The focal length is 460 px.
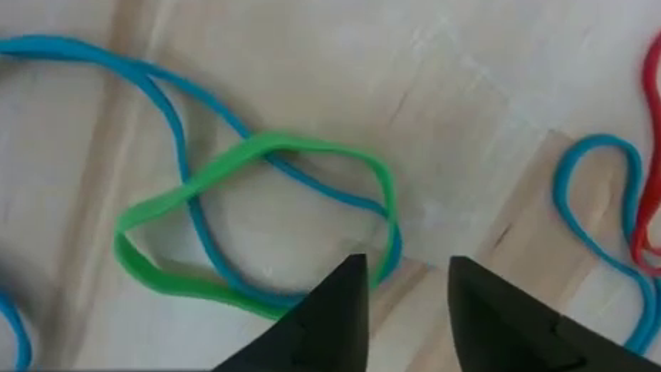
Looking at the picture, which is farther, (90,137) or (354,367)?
(90,137)

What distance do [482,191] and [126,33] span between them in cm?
9.2

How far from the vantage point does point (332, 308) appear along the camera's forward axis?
0.077m

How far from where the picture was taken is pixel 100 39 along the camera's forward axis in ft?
0.308

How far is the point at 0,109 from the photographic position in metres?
0.096

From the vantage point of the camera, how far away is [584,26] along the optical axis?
10.9 cm

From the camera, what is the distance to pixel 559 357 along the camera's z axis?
5.8 cm

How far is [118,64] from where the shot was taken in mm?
94

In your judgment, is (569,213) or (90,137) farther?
(569,213)

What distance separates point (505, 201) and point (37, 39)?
0.114 m

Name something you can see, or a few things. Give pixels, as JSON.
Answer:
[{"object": "green rubber band", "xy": [251, 225]}, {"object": "blue rubber band", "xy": [124, 69]}]

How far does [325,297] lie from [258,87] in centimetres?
4.8

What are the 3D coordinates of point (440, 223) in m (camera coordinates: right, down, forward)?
(0.030, 0.010, 0.125)

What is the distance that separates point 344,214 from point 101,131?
0.189ft

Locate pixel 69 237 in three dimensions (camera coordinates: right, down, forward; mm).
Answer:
(-59, 12, 109)

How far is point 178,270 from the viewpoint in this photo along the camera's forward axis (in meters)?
0.117

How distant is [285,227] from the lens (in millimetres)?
117

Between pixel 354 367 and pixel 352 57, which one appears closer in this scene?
pixel 354 367
